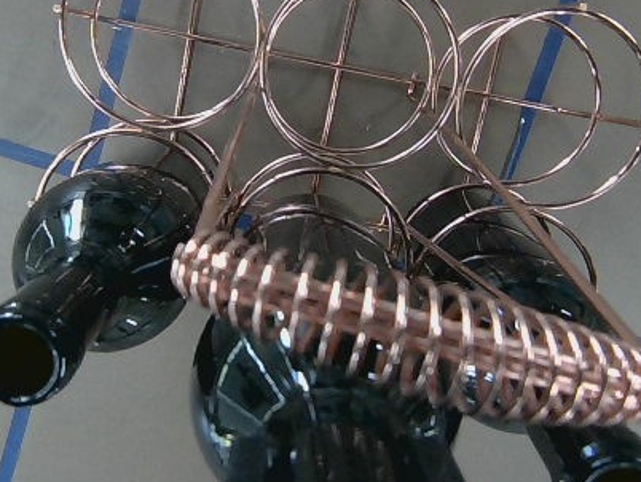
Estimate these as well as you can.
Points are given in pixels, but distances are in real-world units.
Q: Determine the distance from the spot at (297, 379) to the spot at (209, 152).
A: about 26.4 centimeters
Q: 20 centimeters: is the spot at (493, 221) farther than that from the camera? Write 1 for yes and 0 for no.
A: 1
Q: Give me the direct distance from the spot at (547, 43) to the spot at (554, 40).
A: about 0.4 centimeters
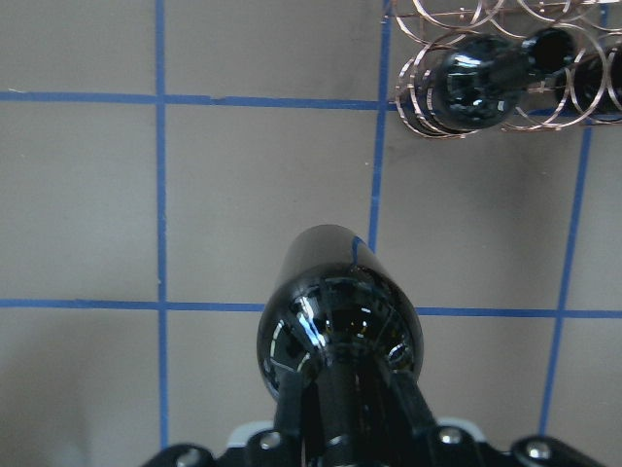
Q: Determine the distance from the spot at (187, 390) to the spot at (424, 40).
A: about 49.6 centimeters
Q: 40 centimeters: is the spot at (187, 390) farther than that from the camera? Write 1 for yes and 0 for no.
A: 1
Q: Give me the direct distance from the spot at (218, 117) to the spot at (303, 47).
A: about 12.1 centimeters
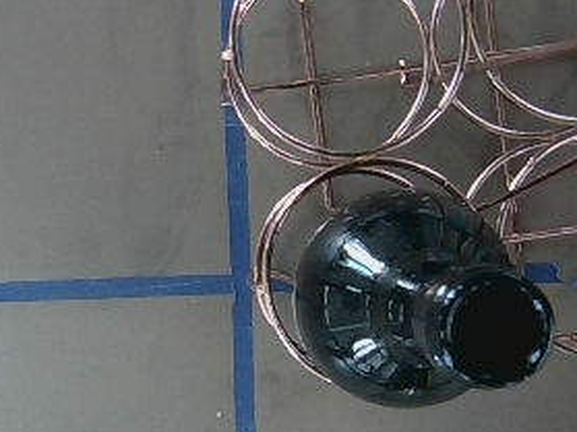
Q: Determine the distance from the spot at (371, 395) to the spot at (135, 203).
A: about 19.7 centimeters
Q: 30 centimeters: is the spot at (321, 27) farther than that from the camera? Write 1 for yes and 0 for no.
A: 1
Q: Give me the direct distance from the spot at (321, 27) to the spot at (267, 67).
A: about 3.2 centimeters
